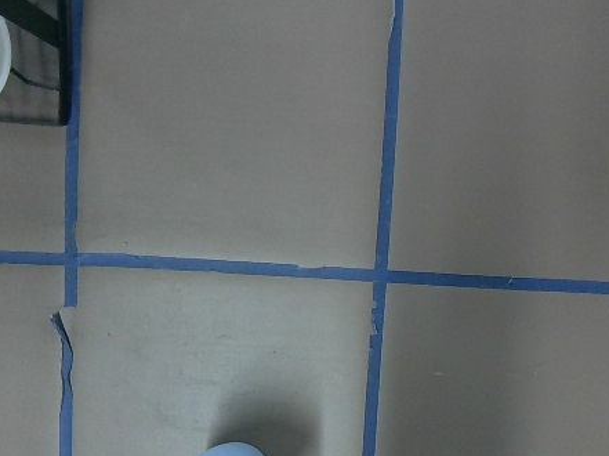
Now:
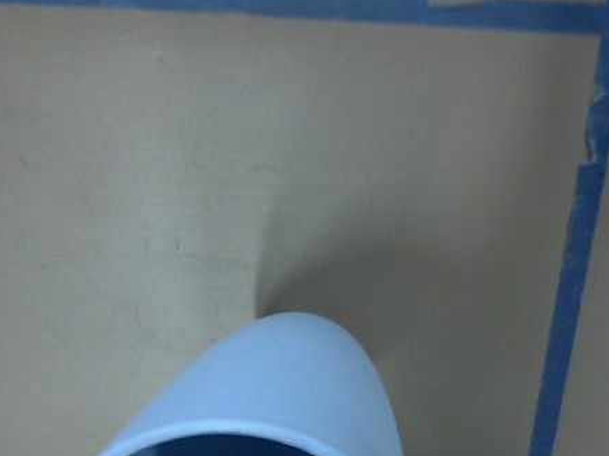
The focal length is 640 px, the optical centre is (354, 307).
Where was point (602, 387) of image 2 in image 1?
[443, 402]
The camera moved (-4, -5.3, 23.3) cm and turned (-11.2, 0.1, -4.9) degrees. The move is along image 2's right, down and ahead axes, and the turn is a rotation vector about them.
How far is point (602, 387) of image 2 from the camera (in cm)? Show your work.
In image 1: (443, 402)
Lens distortion: small
With the camera's turn undone = (443, 402) rotated by (11.2, -0.1, 4.9) degrees = (438, 283)
Parallax in x = 438 - 602 = -164 px
Pixels from centre = 438 - 354 = 84 px
Depth = (focal length * move right - pixels from centre * move ahead) / parallax = (640 * (-4) - 84 * 23.3) / (-164) = (-2560 - 1957.2) / (-164) = -4517.2 / (-164) = 27.5 cm
